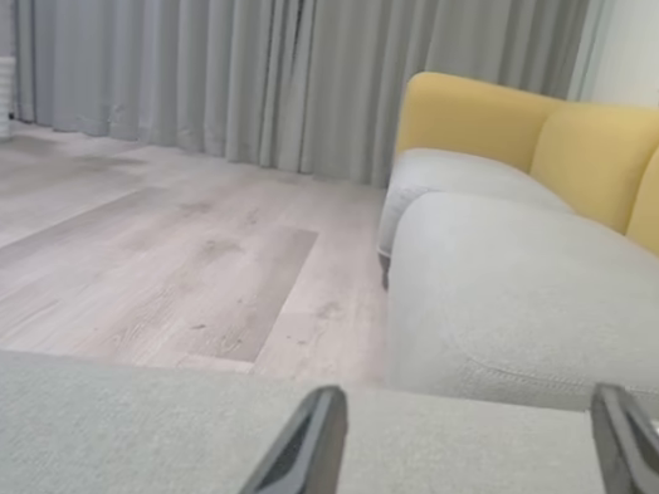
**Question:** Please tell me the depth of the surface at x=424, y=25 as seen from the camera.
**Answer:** 139.0 in.

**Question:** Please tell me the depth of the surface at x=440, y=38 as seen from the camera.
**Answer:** 139.1 in.

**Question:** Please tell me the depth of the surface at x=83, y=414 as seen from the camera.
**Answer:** 14.2 in.

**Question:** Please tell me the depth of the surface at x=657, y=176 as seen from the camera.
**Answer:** 58.2 in.

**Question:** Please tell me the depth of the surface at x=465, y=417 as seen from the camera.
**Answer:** 15.5 in.

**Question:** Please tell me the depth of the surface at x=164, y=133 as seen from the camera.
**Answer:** 148.2 in.

